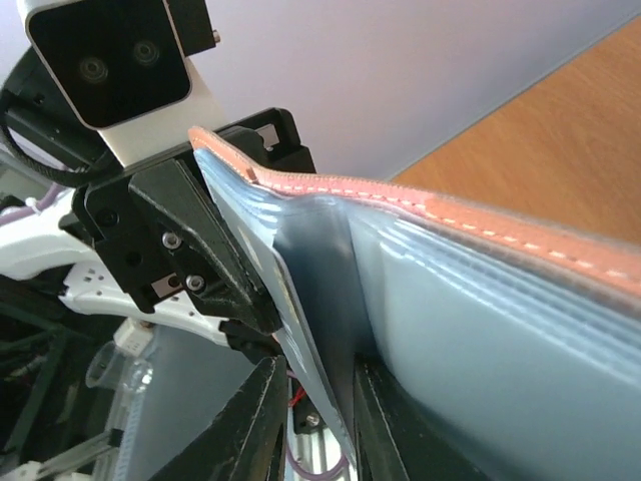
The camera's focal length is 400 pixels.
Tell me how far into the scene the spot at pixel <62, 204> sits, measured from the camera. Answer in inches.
12.6 inches
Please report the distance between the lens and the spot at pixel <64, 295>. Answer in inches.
17.0 inches
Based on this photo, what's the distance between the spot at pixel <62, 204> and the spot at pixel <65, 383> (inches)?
143.4 inches
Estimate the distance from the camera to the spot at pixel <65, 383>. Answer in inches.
126.0 inches
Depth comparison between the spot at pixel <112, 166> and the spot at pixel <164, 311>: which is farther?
The spot at pixel <164, 311>
